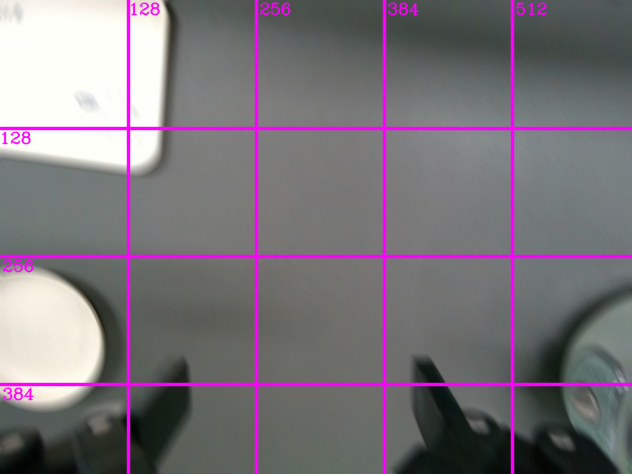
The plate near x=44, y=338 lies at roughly 54.4 cm from the camera.
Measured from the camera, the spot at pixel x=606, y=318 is 47.3 cm away.
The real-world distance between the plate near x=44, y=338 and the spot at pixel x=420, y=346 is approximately 53.5 cm.
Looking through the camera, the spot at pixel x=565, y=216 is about 49.2 cm away.
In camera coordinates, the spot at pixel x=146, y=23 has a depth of 46.9 cm.
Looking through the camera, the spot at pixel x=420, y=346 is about 53.0 cm away.
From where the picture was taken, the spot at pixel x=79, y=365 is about 54.6 cm away.
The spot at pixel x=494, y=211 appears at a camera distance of 49.5 cm.
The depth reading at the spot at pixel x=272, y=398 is 55.2 cm.
